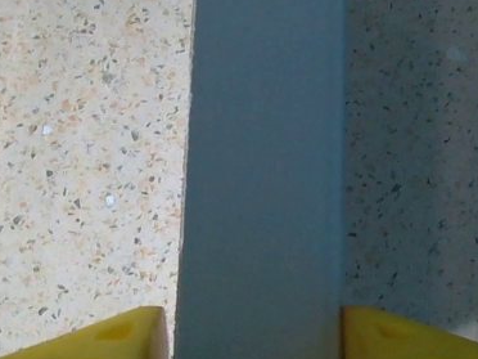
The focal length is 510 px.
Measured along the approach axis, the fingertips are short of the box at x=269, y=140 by 1.2 centimetres.
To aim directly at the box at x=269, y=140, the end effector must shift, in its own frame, up.
